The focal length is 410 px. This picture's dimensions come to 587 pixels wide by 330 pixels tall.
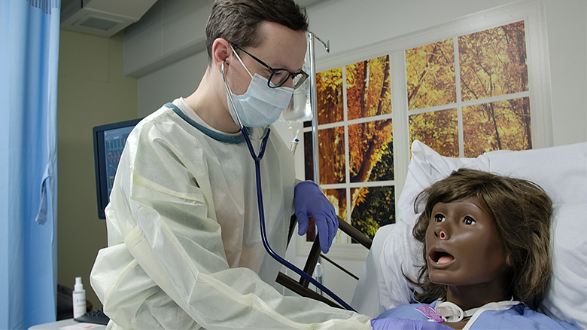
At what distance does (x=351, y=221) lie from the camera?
93.5 inches

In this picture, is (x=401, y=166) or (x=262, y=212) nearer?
(x=262, y=212)

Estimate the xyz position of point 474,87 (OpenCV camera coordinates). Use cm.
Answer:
(83, -36, 190)

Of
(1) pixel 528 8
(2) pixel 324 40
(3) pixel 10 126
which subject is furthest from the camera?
(2) pixel 324 40

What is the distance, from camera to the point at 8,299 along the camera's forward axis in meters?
2.02

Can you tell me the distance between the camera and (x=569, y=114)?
5.30ft

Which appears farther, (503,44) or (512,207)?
(503,44)

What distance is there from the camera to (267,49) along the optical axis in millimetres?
1029

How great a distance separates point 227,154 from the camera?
44.5 inches

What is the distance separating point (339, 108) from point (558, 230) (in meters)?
1.56

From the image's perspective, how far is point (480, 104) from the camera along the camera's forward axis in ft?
6.15

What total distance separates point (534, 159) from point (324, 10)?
5.29ft

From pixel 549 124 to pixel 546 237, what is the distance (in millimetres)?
807

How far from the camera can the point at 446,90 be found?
199cm

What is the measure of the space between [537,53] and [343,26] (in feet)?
3.49

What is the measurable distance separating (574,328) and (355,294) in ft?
2.60

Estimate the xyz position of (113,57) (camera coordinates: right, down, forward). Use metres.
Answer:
(-1.67, -0.99, 3.84)

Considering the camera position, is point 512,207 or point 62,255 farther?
point 62,255

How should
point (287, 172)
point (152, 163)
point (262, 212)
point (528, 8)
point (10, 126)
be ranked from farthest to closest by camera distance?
point (10, 126) > point (528, 8) > point (287, 172) > point (262, 212) > point (152, 163)

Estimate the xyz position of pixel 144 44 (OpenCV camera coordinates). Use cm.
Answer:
(-132, -106, 365)

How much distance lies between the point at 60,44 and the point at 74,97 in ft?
1.48

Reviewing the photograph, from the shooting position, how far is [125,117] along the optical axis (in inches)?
153

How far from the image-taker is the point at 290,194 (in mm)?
1400
